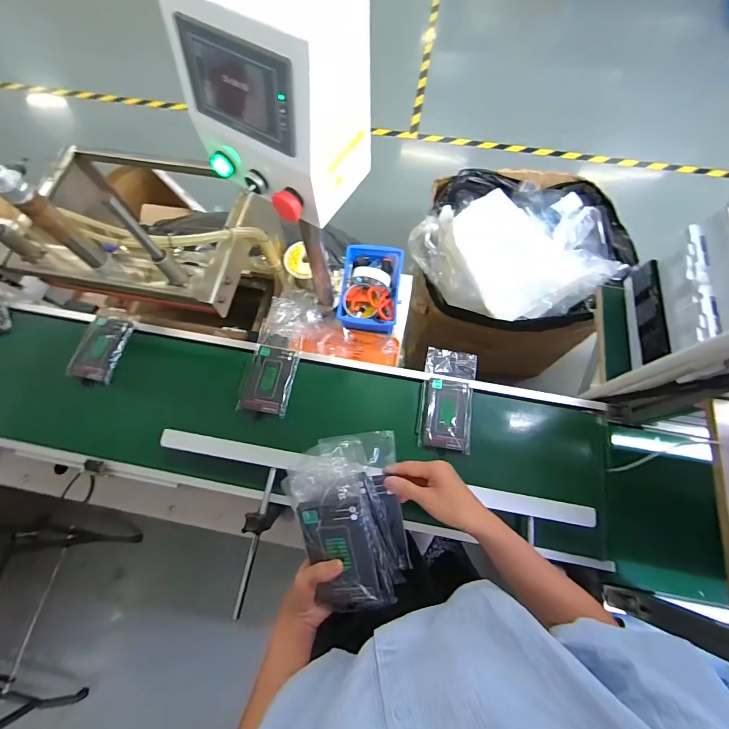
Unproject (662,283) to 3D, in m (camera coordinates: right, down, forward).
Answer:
(0.603, -0.164, 0.737)

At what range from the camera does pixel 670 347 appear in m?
0.695

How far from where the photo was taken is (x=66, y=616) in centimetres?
117.8

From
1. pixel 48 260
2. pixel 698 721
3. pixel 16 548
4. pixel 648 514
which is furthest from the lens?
pixel 16 548

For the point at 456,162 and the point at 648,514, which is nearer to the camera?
the point at 648,514

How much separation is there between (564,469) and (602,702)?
659mm

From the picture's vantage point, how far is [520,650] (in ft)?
1.075

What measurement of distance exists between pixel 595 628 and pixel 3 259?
991 mm

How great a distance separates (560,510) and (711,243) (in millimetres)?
532

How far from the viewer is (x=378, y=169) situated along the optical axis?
1995mm

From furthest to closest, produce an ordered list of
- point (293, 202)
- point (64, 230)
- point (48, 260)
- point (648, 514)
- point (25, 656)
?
point (25, 656) → point (648, 514) → point (48, 260) → point (64, 230) → point (293, 202)

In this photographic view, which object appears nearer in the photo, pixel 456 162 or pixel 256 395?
pixel 256 395

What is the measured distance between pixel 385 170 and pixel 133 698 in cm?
244.5

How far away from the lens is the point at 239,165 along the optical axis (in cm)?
47.2

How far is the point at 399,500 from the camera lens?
0.489 metres

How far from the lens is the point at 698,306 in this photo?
2.030 ft

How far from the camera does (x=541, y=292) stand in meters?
1.092

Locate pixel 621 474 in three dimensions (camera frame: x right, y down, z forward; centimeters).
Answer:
(50.4, 21.6, 71.4)

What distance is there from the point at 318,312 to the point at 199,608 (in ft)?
4.055

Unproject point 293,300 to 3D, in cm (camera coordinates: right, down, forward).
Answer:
(-16.9, -15.3, 86.5)

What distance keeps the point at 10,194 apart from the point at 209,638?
1.490 metres

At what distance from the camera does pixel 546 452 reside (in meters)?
0.887

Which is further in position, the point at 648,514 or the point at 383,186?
the point at 383,186
